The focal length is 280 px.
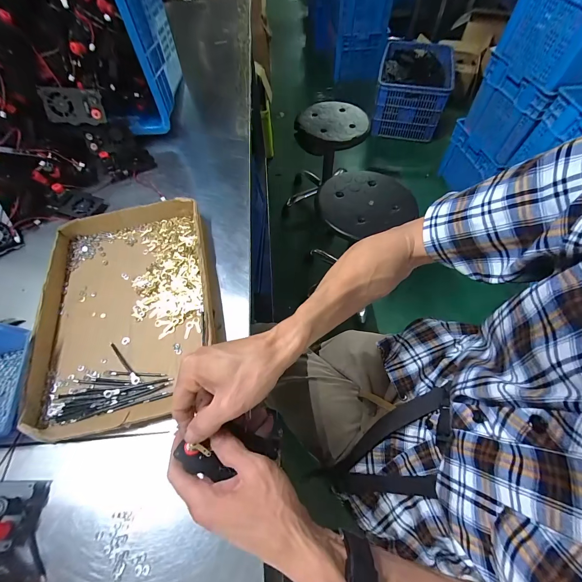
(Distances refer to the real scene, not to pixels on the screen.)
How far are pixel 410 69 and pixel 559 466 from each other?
6.889ft

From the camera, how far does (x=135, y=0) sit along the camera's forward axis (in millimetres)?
500

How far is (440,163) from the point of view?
1595 mm

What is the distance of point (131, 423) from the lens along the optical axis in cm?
31.0

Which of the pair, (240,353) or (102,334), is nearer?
(240,353)

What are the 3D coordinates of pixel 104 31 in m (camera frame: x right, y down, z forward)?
(-0.334, -0.465, 0.502)

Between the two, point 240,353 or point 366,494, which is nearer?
point 240,353

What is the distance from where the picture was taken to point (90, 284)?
0.430 m

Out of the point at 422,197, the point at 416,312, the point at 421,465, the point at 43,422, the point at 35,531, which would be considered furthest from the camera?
the point at 422,197

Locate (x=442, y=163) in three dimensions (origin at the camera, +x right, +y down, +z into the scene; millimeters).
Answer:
(853, -718, 1579)

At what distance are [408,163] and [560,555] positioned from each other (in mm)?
1890

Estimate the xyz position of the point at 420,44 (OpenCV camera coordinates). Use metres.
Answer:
(0.838, -1.596, 1.813)

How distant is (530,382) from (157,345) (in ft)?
1.327

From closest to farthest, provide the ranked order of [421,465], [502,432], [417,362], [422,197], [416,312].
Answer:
[502,432], [421,465], [417,362], [416,312], [422,197]

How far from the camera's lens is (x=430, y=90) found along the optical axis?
5.095ft

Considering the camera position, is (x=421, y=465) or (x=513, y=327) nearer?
(x=513, y=327)

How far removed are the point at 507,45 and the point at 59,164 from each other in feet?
5.003

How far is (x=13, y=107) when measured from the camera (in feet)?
1.622

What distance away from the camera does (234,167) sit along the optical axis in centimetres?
56.5

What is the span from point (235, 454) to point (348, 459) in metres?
0.260

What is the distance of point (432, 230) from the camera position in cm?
32.4

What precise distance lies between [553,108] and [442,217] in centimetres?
108.7

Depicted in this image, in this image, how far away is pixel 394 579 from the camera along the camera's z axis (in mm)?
236
